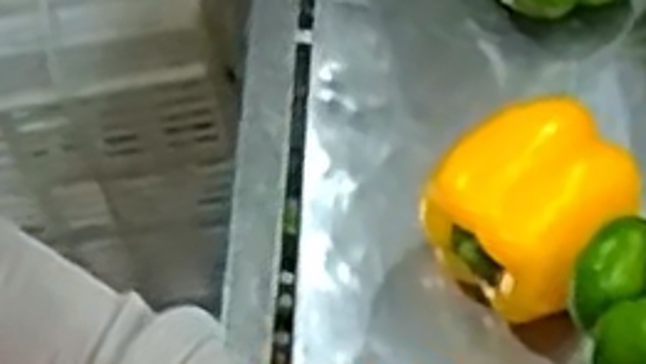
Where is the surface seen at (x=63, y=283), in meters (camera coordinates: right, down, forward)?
(-0.074, 0.029, 0.459)

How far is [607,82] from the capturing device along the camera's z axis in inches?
26.91

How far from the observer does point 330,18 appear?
0.721m

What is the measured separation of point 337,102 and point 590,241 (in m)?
0.168

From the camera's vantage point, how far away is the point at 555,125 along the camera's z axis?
0.603m

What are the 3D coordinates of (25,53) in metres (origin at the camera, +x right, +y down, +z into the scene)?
(-0.194, -0.084, 1.044)

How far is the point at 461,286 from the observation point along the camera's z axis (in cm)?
63.4

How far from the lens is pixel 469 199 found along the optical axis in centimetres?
59.0

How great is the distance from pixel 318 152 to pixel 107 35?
0.396 m

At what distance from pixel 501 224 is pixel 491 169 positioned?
22mm

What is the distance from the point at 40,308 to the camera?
0.447 metres

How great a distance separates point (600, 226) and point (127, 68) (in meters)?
0.528

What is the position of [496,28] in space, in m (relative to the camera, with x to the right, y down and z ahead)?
(0.079, -0.070, 0.715)

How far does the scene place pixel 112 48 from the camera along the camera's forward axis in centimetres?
103.7

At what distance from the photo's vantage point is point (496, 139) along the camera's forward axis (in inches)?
23.60

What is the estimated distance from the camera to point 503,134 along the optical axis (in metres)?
0.599

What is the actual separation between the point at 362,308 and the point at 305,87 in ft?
0.353

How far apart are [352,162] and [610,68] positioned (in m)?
0.124
